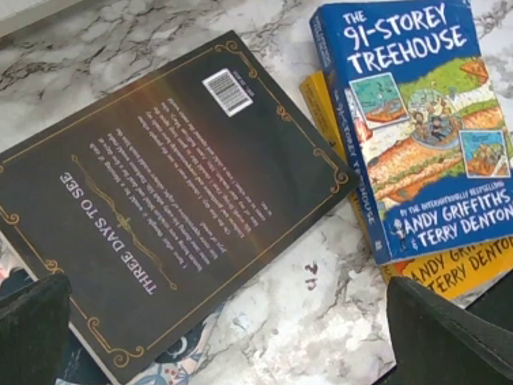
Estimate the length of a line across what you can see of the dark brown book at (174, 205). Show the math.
Real span ≈ 14.3 cm
Endpoints: (95, 104), (238, 286)
Span in pixels = √((238 - 95)² + (286 - 104)²) = 231 px
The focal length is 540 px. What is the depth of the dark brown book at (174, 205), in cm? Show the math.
Distance from the camera = focal length · real span / span in pixels = 540 · 14.3 / 231 = 33.4 cm
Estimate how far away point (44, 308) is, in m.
0.13
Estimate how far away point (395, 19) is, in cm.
41.1
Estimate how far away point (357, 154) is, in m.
0.38
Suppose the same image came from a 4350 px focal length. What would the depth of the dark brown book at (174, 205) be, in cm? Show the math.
Distance from the camera = focal length · real span / span in pixels = 4350 · 14.3 / 231 = 269.3 cm
